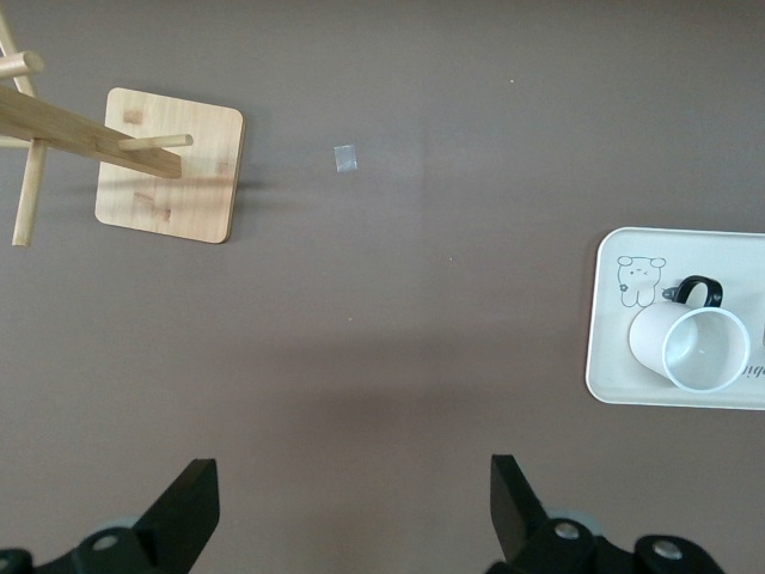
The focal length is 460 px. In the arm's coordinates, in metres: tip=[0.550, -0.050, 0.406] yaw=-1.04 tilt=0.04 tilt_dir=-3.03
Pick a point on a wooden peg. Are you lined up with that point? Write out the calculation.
Wooden peg: pixel (36, 160)
Going straight down, the gripper lands at: (384, 300)
Gap right in the image ≈ -0.235 m
Gap up in the image ≈ 0.137 m
Image right, in the arm's axes = (cos(yaw), sin(yaw)) = (cos(-1.04), sin(-1.04)) = (0.506, -0.862)
Image up, in the arm's axes = (-sin(yaw), cos(yaw)) = (0.862, 0.506)
Move = gap right × image right + gap up × image up = -0.235 × (0.506, -0.862) + 0.137 × (0.862, 0.506) = (-0.001, 0.272) m
Goal = tip + move = (0.550, -0.050) + (-0.001, 0.272) = (0.549, 0.222) m
Length of the move = √((-0.001)² + 0.272²) = 0.272 m
Lined up (within 0.02 m)? 0.272 ≥ 0.02, so no
